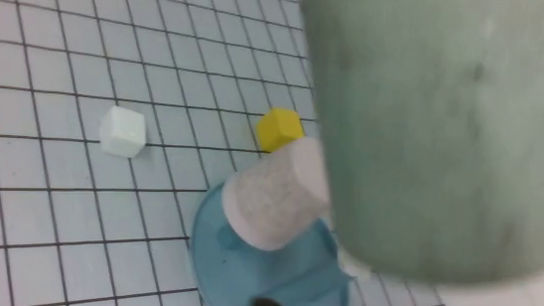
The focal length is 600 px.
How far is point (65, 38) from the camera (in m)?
0.57
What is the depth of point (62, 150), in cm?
51.6
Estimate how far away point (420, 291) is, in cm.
67.8
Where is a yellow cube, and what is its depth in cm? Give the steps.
Pixel: (278, 127)
Edges: (257, 137), (298, 116)
Size in the image = √((298 - 257)² + (137 - 116)²) = 46 px
True size ≈ 4.9 cm
Distance from the camera = focal length · true size / size in the image = 600 · 4.9 / 46 = 63.9 cm
